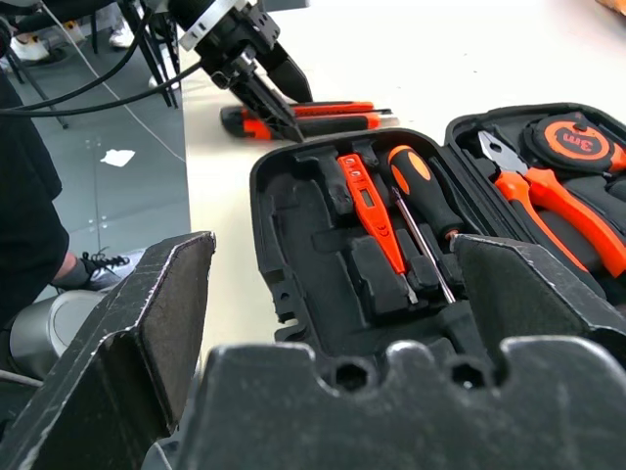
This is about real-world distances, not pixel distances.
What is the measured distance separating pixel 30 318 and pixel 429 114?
1.369ft

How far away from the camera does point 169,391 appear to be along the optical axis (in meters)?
0.07

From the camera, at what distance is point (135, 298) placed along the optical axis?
0.06m

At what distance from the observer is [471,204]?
0.25m

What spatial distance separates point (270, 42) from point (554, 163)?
22.1 cm

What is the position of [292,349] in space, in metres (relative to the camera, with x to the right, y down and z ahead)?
(-0.002, 0.016, 0.053)

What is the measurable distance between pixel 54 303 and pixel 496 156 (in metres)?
0.41

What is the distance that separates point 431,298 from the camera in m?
0.21

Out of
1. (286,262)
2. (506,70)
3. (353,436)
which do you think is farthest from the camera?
(506,70)

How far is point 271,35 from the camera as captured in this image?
0.29 m

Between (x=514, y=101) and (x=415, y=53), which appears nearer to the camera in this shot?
(x=514, y=101)

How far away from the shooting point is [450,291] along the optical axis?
8.42 inches

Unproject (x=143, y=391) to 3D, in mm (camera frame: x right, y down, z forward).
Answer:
(-28, 26, 63)

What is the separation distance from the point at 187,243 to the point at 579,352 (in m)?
0.07

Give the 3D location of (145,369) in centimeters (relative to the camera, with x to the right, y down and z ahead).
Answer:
(-2.6, 2.2, 6.1)

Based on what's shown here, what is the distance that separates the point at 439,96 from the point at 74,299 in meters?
0.41

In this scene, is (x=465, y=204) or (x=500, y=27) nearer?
(x=465, y=204)

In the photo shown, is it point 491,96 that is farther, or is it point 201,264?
point 491,96

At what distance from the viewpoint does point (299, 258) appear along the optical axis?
245 millimetres

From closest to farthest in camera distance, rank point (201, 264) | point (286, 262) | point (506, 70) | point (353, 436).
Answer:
point (353, 436)
point (201, 264)
point (286, 262)
point (506, 70)

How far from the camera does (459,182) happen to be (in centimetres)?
25.7

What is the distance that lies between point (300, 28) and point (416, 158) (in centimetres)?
29.6

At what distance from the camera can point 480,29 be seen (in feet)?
1.52
